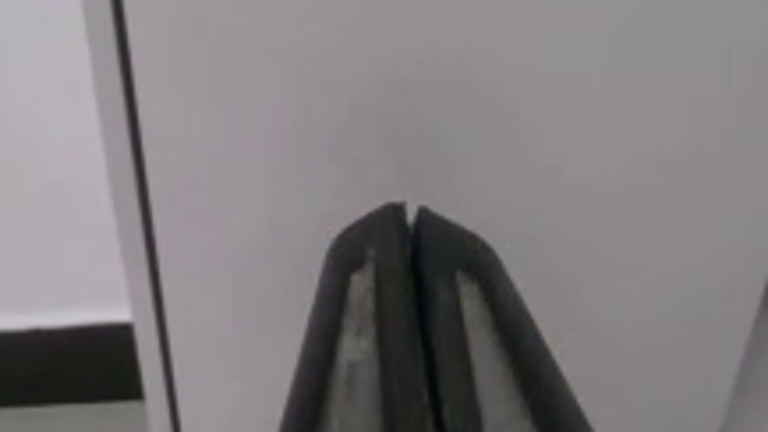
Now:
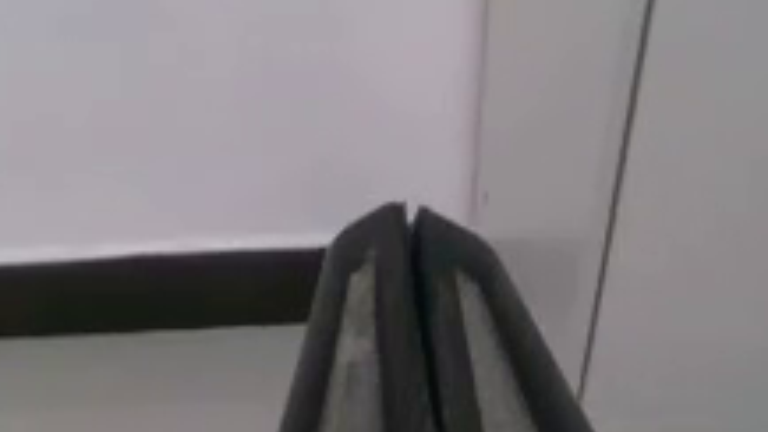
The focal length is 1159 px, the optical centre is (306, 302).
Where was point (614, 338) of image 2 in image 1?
out of view
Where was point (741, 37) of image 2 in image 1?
[236, 162]
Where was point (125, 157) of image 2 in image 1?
out of view
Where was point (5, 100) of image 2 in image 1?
out of view
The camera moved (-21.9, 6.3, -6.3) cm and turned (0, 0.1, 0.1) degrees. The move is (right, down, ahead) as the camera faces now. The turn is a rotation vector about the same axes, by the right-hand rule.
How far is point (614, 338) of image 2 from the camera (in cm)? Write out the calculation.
In image 1: out of view, so can't triangulate
Depth by eye ≈ 61.9 cm
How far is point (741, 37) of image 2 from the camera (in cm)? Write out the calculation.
In image 1: (236, 162)
Lens distortion: small
With the camera's turn undone = (236, 162) rotated by (0, -0.1, -0.1) degrees = (234, 162)
Disparity in x = 234 − 741 = -507 px
Pixels from centre = 234 − 306 = -72 px
Depth = (focal length × move right − pixels from centre × move ahead) ÷ disparity = (1159 × (-21.9) − (-72) × (-6.3)) ÷ (-507) = (-25382.1 − 453.6) ÷ (-507) = -25835.7 ÷ (-507) = 51.0 cm
